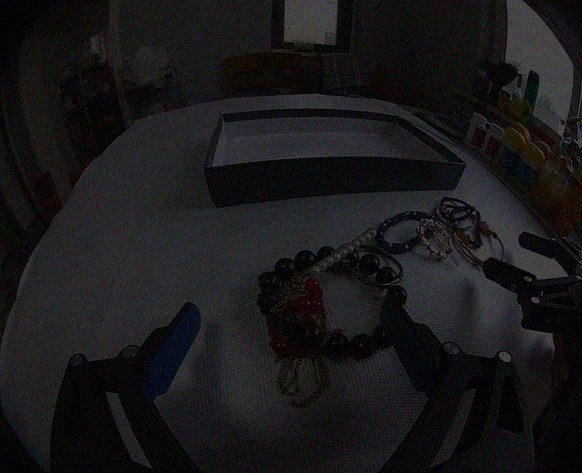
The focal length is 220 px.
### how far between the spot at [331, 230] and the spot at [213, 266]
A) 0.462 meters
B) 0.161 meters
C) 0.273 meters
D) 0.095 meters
D) 0.095 meters

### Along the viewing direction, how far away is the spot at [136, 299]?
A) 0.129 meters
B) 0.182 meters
A) 0.129 meters

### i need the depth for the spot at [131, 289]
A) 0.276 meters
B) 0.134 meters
B) 0.134 meters

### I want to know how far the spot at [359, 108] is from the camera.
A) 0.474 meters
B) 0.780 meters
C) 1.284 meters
A) 0.474 meters

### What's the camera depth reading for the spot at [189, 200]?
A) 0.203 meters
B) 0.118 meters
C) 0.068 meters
A) 0.203 meters

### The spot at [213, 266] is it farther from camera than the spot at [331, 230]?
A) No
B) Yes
A) No

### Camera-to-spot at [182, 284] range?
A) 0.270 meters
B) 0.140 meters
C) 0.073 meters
B) 0.140 meters

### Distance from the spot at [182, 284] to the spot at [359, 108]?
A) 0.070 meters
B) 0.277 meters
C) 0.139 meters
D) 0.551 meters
D) 0.551 meters

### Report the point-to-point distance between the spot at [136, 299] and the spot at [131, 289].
0.011 meters.

